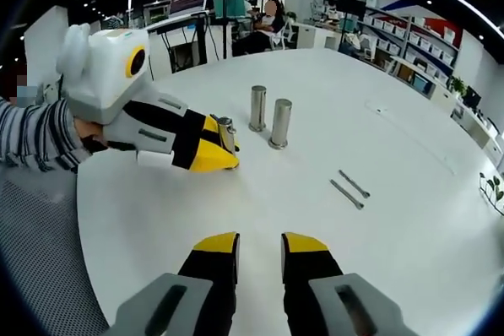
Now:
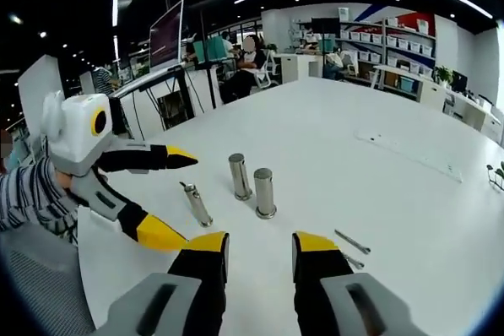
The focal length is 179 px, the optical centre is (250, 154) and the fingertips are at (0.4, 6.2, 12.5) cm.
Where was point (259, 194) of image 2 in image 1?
[275, 124]
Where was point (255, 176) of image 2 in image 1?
[277, 103]
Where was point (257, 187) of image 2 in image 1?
[275, 118]
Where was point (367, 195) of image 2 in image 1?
[370, 151]
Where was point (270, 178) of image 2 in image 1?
[290, 107]
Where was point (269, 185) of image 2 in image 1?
[287, 114]
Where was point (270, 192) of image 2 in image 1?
[286, 122]
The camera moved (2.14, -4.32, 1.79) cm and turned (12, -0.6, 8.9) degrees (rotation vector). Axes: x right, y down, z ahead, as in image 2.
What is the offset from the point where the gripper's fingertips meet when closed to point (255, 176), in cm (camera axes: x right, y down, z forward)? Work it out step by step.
Same point in image 1: (277, 103)
Lens distortion: small
Corrected for the turn = (277, 103) rotated by (-12, 0.6, -8.9) degrees = (273, 138)
Shift in y = 138 − 176 = -38 px
Pixels from centre = 138 − 154 = -16 px
Depth = (focal length × move down − pixels from centre × move ahead) / shift = (179 × (-4.32) − (-16) × 1.79) / (-38) = (-773.28 − (-28.64)) / (-38) = -744.64 / (-38) = 19.6 cm
Right of the camera = (x − centre x) × depth / focal length = (255 − 250) × 19.6 / 179 = 0.5 cm
Down from the camera = (y − centre y) × depth / focal length = (176 − 154) × 19.6 / 179 = 2.4 cm
From the fingertips = (right, down, depth) − fingertips = (0.5, 2.4, 19.6) − (0.4, 6.2, 12.5) = (0.1, -3.8, 7.1) cm
Between the fingers? no
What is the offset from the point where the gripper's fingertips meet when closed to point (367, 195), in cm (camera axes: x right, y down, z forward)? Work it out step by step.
Same point in image 1: (370, 151)
Lens distortion: too large to triangulate
Depth ≈ 21.5 cm
Right of the camera ≈ 17.0 cm
Down from the camera ≈ 5.9 cm
From the fingertips = (right, down, depth) − fingertips = (17.0, 5.9, 21.5) − (0.4, 6.2, 12.5) = (16.6, -0.3, 9.0) cm
Between the fingers? no
